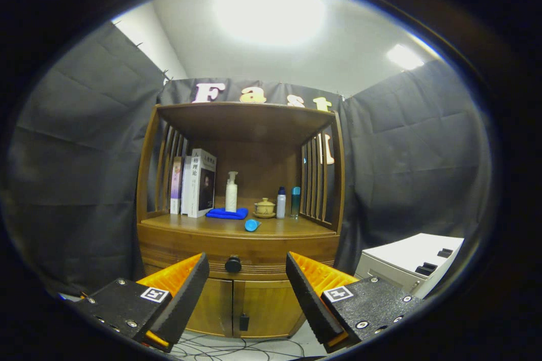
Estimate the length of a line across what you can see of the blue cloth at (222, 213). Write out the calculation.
Real span ≈ 14.9 cm
Edge pixels: (206, 213), (247, 213)
Apparent span = 247 - 206 = 41 px
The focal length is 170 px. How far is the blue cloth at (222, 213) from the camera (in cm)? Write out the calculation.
Distance from the camera = focal length · real span / apparent span = 170 · 14.9 / 41 = 61.8 cm
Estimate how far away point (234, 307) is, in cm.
34.3
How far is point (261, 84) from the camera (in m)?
1.159
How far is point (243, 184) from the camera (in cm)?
75.1
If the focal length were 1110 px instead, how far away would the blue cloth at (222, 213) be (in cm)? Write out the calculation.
Distance from the camera = focal length · real span / apparent span = 1110 · 14.9 / 41 = 403.4 cm
